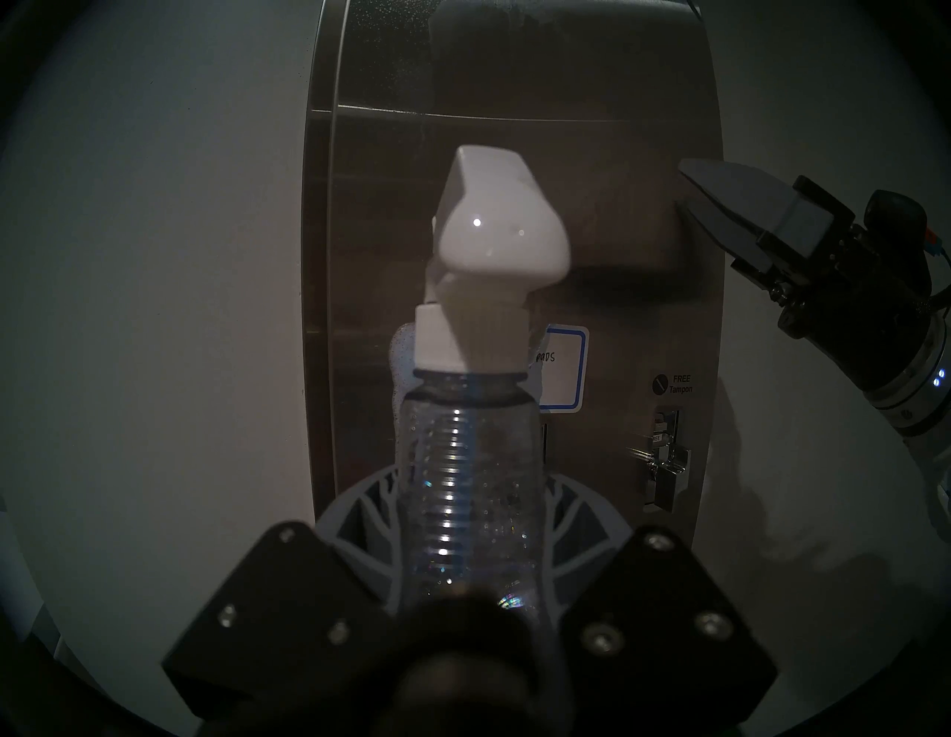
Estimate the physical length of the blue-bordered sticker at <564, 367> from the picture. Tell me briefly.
I'd guess 59 mm.
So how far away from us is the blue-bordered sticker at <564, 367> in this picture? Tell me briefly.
239 mm, roughly.
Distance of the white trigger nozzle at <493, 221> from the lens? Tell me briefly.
I'd say 81 mm.
